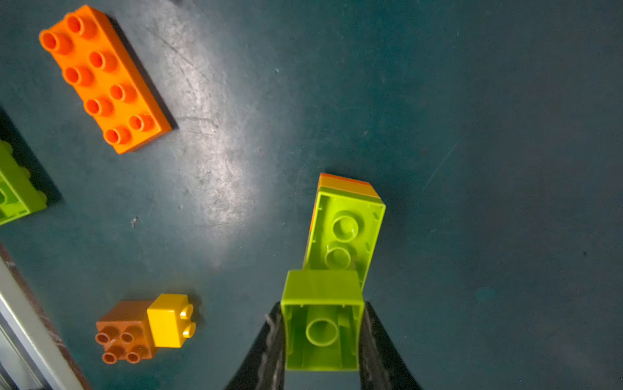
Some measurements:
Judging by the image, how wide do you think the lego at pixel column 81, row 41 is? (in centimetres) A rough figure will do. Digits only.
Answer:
3
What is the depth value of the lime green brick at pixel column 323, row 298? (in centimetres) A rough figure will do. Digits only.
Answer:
9
